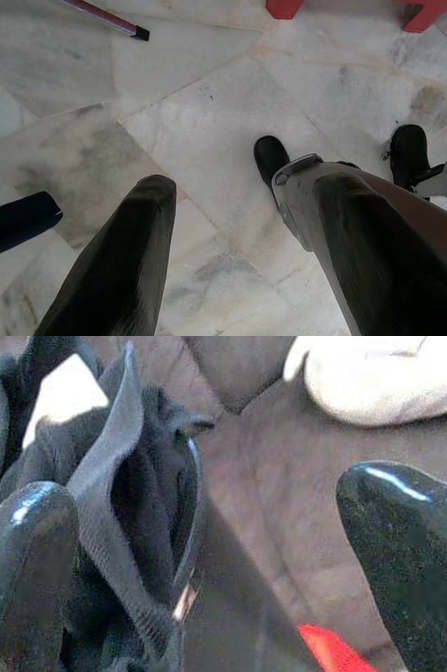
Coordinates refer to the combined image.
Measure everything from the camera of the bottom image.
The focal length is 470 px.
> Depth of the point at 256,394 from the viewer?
90.0 centimeters from the camera.
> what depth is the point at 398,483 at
Estimated at 8.5 centimeters.
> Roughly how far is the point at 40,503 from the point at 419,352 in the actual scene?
~58.9 centimeters
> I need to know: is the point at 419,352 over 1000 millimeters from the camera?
no
